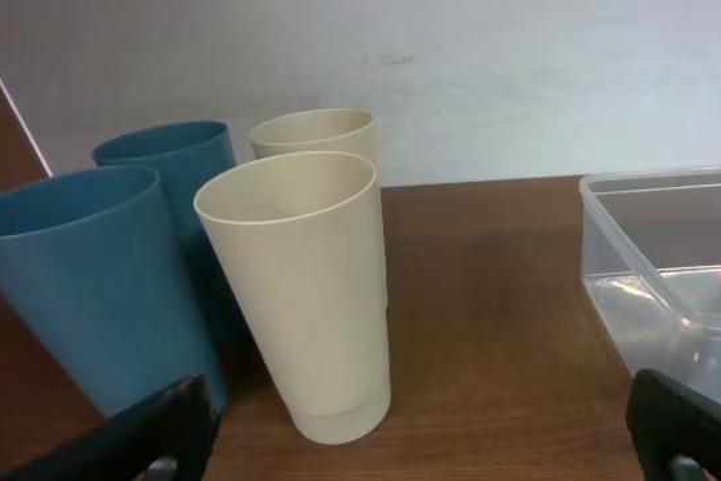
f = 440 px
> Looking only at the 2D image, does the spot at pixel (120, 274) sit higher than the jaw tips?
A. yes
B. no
A. yes
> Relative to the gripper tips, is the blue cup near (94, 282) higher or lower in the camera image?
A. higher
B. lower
A. higher
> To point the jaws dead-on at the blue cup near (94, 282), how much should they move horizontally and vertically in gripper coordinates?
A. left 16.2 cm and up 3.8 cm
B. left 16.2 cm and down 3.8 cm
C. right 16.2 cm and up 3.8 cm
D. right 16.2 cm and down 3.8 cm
B. left 16.2 cm and down 3.8 cm
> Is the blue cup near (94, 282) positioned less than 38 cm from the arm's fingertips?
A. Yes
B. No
A. Yes
